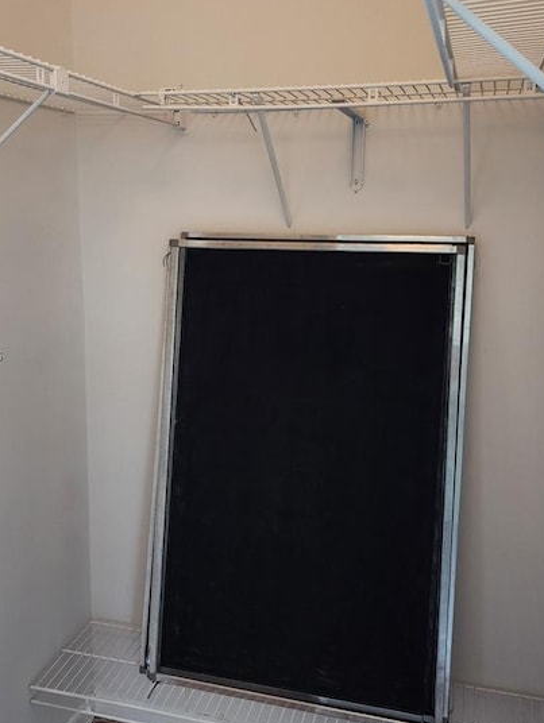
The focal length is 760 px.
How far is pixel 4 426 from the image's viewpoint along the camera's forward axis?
6.22 feet

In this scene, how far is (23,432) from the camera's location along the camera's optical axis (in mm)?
1979

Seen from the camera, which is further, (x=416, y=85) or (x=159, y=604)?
(x=159, y=604)

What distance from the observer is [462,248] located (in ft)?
6.33

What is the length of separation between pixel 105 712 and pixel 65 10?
6.43 feet

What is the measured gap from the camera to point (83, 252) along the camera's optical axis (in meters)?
2.22

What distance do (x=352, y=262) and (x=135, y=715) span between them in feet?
4.59

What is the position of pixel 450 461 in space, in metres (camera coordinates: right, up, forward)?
(0.45, -0.26, 1.95)

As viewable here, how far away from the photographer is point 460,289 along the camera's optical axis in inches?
76.1

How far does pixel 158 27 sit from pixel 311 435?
3.84ft

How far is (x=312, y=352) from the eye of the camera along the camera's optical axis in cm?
202

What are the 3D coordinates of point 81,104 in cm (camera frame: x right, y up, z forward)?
(-52, 70, 205)

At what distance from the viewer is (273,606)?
203 centimetres

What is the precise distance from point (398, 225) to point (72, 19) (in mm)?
1067

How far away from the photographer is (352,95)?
1.95m

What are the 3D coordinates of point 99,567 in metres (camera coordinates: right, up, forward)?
(-0.54, -0.64, 2.37)

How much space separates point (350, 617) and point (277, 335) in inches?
29.9

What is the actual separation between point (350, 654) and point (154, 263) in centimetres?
119

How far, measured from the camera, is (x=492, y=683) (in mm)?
2121

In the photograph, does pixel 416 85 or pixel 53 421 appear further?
pixel 53 421
